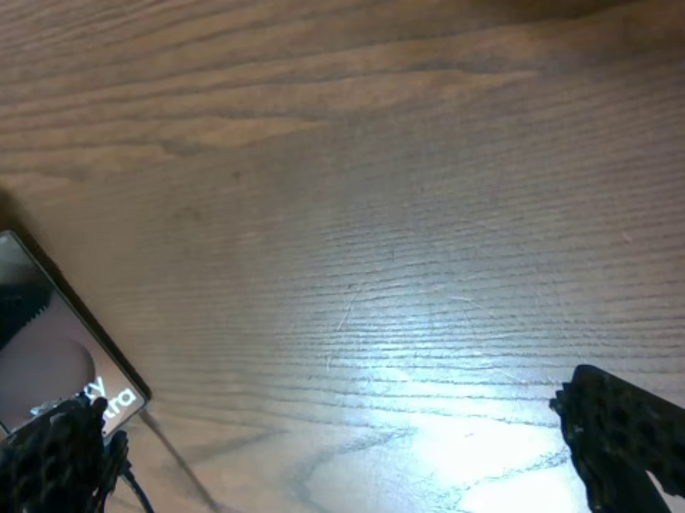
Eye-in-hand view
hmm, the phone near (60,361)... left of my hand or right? left
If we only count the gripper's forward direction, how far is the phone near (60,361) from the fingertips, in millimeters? 184 millimeters
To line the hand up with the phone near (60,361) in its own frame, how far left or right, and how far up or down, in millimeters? left by 176 millimeters, then down by 127 millimeters
